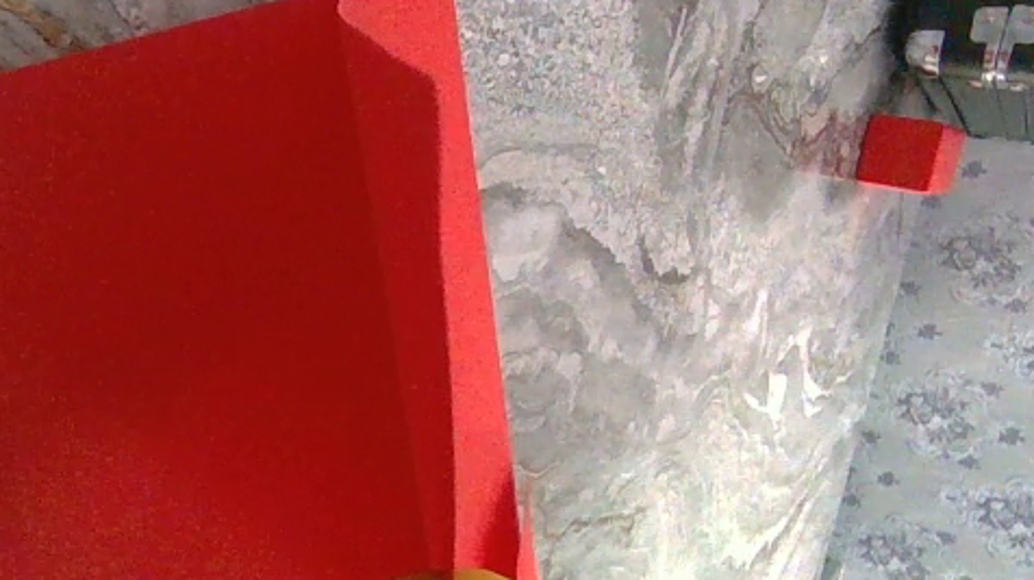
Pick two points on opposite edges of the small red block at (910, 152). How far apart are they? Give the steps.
True size ≈ 3.1 cm
Endpoints: (904, 192), (916, 119)
Apparent size = √((916 - 904)² + (192 - 119)²) = 74 px
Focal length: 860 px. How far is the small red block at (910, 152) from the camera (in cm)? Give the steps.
Distance = focal length × true size / apparent size = 860 × 3.1 / 74 = 36.0 cm
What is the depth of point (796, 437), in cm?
41.6
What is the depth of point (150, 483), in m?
0.109
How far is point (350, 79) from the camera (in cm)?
11.4
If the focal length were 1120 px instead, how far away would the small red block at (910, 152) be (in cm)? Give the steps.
Distance = focal length × true size / apparent size = 1120 × 3.1 / 74 = 46.9 cm
